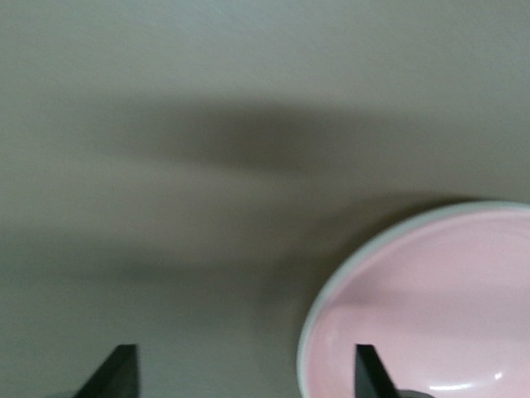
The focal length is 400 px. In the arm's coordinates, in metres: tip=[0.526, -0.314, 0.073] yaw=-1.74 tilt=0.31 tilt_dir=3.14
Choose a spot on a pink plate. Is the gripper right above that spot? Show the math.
Pink plate: at (473, 298)
Where the gripper would land: (246, 256)
Gap right in the picture ~ 0.141 m
Gap up in the picture ~ -0.033 m
Picture right, in the arm's axes = (cos(yaw), sin(yaw)) = (cos(-1.74), sin(-1.74)) = (-0.168, -0.986)
Picture up, in the arm's axes = (-sin(yaw), cos(yaw)) = (0.986, -0.168)
Move = gap right * picture right + gap up * picture up = 0.141 * (-0.168, -0.986) + (-0.033) * (0.986, -0.168) = (-0.056, -0.133) m
Goal = tip + move = (0.526, -0.314) + (-0.056, -0.133) = (0.470, -0.447) m
Length of the move = sqrt((-0.056)**2 + (-0.133)**2) = 0.144 m
Lined up (within 0.02 m)? 0.144 >= 0.02, so no
